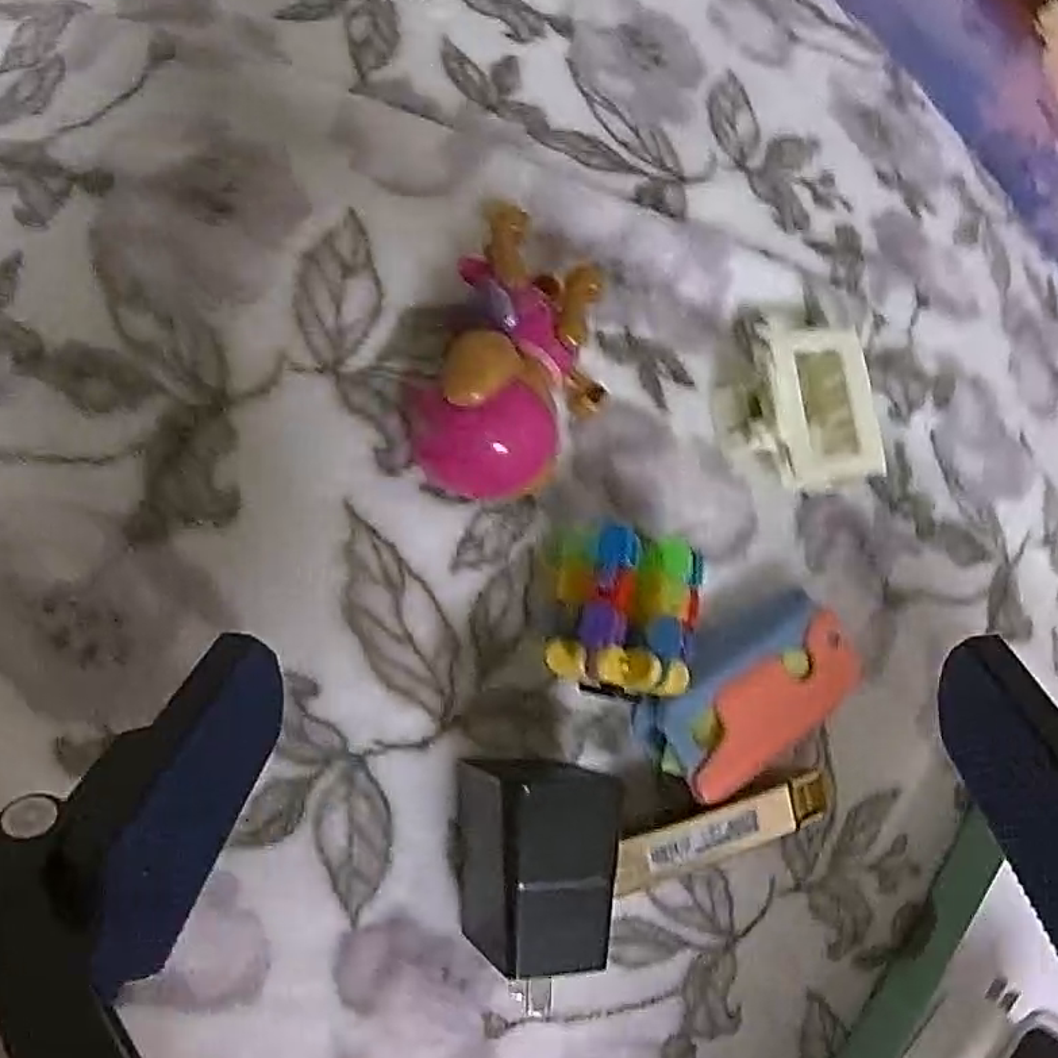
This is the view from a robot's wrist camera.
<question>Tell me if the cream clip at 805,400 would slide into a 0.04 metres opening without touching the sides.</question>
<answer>Nope.</answer>
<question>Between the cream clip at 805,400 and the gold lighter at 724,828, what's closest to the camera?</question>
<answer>The gold lighter.</answer>
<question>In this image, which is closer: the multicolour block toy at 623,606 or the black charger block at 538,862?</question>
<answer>The black charger block.</answer>
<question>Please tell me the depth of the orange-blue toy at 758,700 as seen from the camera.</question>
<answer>0.226 metres.</answer>
